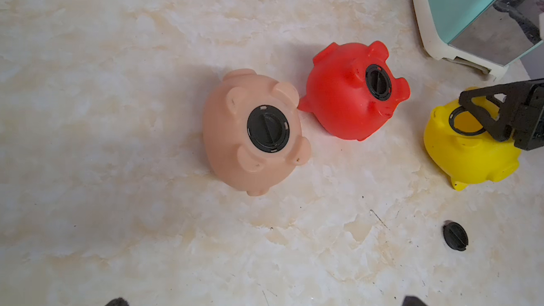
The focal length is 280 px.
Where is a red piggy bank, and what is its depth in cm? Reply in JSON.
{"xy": [354, 91], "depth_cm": 31.9}
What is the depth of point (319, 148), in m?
0.389
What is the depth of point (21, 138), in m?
0.284
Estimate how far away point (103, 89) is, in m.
0.328
